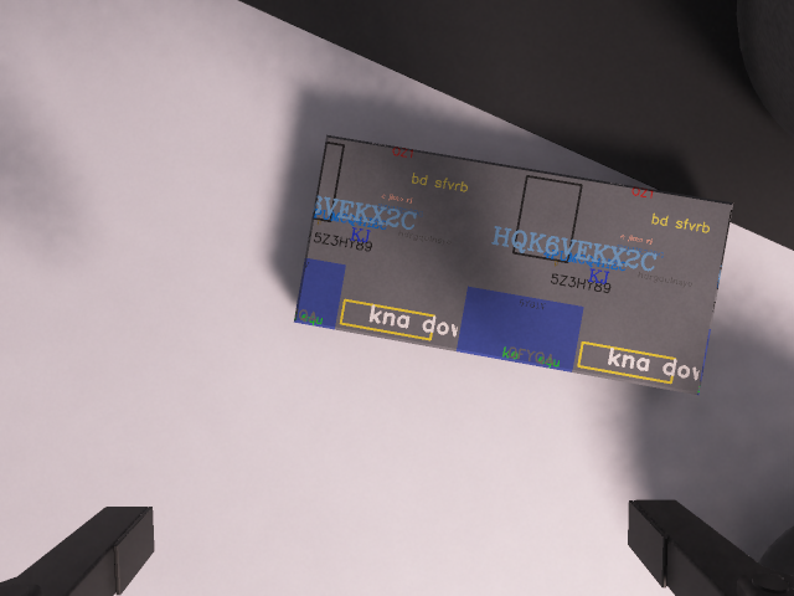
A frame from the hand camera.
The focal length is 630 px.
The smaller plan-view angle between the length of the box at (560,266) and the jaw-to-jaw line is 11 deg.
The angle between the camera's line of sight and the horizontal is 88 deg.
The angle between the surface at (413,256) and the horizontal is 0 deg.
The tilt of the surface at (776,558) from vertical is 14 deg.
